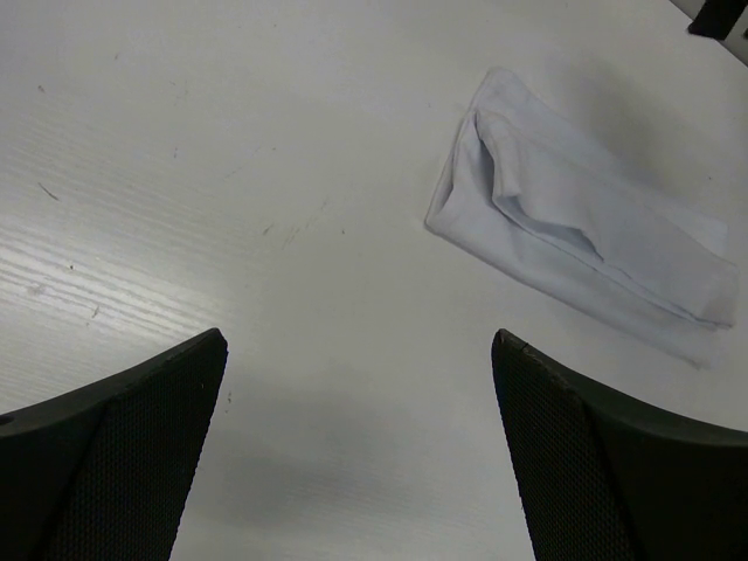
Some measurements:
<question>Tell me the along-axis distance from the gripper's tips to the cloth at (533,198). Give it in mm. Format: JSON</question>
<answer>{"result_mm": 190}</answer>
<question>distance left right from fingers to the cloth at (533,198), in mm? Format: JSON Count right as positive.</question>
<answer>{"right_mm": 125}</answer>
